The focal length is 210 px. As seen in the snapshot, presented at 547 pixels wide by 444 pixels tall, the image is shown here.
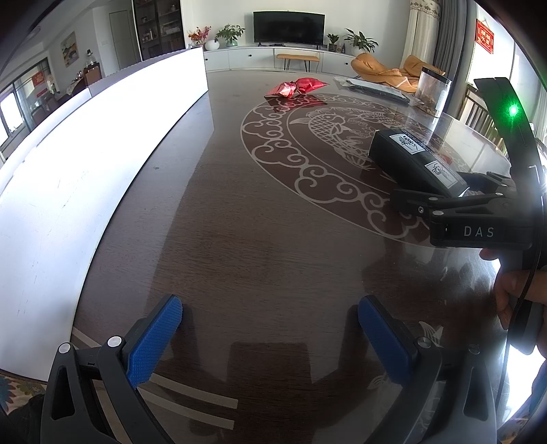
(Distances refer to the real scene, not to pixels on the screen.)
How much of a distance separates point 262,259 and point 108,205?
0.481 ft

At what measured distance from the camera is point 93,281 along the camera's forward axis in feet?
0.398

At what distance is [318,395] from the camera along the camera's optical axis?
0.087 meters

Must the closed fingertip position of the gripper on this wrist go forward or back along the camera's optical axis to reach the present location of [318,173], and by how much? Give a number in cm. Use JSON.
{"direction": "forward", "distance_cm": 5.0}

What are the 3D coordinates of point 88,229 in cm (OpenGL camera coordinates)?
(-14.5, 0.6, -12.4)

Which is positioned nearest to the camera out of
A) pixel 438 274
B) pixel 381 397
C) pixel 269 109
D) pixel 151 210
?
pixel 381 397

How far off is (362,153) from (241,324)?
206 mm

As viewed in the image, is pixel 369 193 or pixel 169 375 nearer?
pixel 169 375

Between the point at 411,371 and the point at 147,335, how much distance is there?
0.104 meters

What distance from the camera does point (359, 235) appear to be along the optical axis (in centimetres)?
14.3

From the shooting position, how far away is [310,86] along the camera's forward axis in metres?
0.292

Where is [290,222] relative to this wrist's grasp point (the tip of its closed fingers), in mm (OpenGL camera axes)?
(16, 45, -19)

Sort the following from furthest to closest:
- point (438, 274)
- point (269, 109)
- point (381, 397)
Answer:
point (269, 109) → point (438, 274) → point (381, 397)

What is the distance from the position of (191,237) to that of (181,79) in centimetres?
25.8

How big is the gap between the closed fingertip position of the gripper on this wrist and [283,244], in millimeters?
33

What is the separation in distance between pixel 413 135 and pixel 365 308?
1.015 feet

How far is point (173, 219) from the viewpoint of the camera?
15.2 centimetres

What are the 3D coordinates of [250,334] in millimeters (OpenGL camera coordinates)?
(-10, -54, -108)

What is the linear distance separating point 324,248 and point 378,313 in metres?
0.060

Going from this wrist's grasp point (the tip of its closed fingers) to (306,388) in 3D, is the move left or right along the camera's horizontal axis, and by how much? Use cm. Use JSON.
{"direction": "right", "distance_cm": 2.1}

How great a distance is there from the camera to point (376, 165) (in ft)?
0.626

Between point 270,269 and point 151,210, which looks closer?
point 270,269

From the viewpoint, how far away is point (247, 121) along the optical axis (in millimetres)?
240

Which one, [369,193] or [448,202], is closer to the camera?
[448,202]

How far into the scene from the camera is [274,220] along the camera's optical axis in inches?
5.94

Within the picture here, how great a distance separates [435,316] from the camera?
0.106 m

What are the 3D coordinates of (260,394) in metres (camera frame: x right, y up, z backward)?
(-0.004, -0.083, -0.088)
